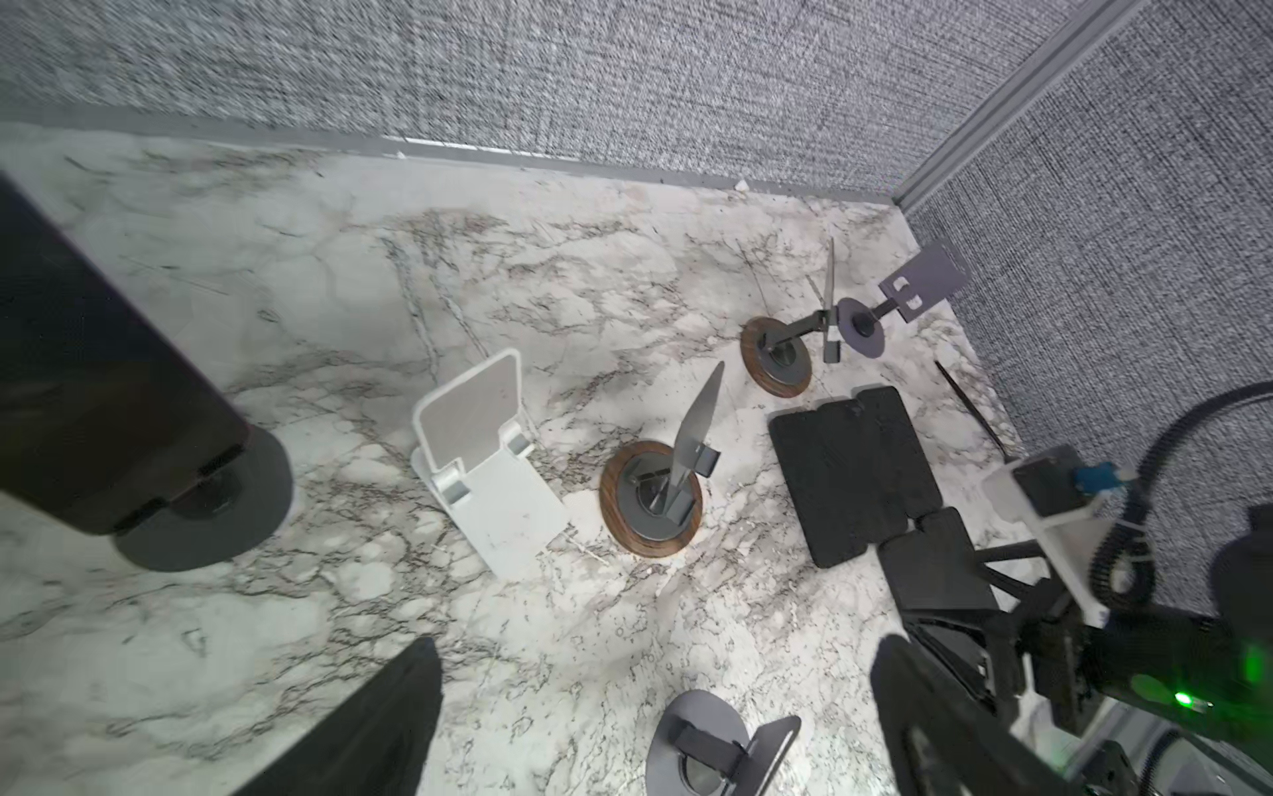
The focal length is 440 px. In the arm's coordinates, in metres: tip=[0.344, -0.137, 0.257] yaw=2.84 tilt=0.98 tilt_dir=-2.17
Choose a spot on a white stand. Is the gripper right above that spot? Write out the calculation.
White stand: at (488, 487)
Going straight down, the gripper lands at: (505, 649)
Error right in the picture ≈ -0.026 m
Error up in the picture ≈ 0.099 m
Picture right, in the arm's axes = (cos(yaw), sin(yaw)) = (cos(2.84), sin(2.84)) = (-0.955, 0.297)
Picture up, in the arm's axes = (-sin(yaw), cos(yaw)) = (-0.297, -0.955)
Move = error right * picture right + error up * picture up = -0.026 * (-0.955, 0.297) + 0.099 * (-0.297, -0.955) = (-0.005, -0.102) m
New position = tip + move = (0.344, -0.137) + (-0.005, -0.102) = (0.339, -0.239) m
Distance to move = sqrt((-0.005)^2 + (-0.102)^2) = 0.102 m
Lined up (within 0.02 m)? 0.102 >= 0.02, so no
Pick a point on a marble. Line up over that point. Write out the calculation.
Marble: at (333, 277)
Going straight down, the gripper lands at: (505, 649)
Error right in the picture ≈ -0.161 m
Error up in the picture ≈ 0.243 m
Picture right, in the arm's axes = (cos(yaw), sin(yaw)) = (cos(2.84), sin(2.84)) = (-0.955, 0.297)
Picture up, in the arm's axes = (-sin(yaw), cos(yaw)) = (-0.297, -0.955)
Move = error right * picture right + error up * picture up = -0.161 * (-0.955, 0.297) + 0.243 * (-0.297, -0.955) = (0.082, -0.280) m
New position = tip + move = (0.344, -0.137) + (0.082, -0.280) = (0.426, -0.417) m
Distance to move = sqrt(0.082^2 + (-0.280)^2) = 0.292 m
Already lined up (within 0.02 m)? 0.292 >= 0.02, so no
